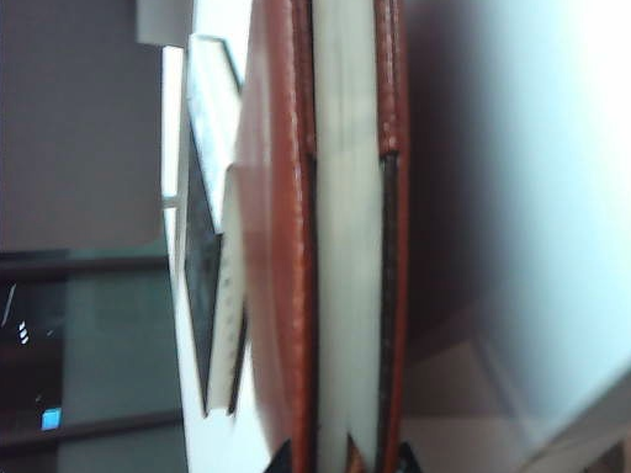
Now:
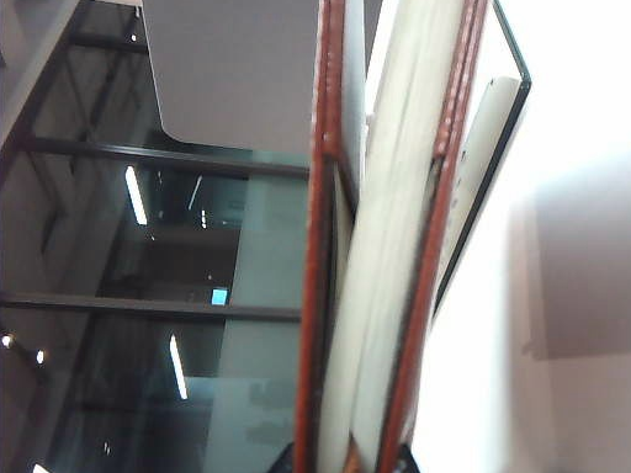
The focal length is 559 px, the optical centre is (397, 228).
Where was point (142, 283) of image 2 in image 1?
out of view
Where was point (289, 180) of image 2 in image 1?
[115, 275]
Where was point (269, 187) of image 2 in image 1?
[95, 285]
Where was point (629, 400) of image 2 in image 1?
hidden
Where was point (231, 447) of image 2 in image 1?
out of view
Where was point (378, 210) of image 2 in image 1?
moved
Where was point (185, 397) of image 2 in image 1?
out of view
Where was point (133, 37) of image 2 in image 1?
out of view
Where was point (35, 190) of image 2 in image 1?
out of view
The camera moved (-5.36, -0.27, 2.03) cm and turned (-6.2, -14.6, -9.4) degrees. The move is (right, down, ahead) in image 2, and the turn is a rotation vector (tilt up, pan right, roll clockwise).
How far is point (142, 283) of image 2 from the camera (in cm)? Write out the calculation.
Same point in image 1: out of view, so can't triangulate
Estimated depth ≈ 342.0 cm
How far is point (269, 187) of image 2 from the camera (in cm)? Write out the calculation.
Same point in image 1: (95, 285)
Lens distortion: small
Without the rotation = (95, 285) rotated by (6.2, 14.6, 9.4) degrees = (260, 187)
Parallax in x = 260 - 269 = -9 px, too small to triangulate
Estimated depth ≈ 380.8 cm
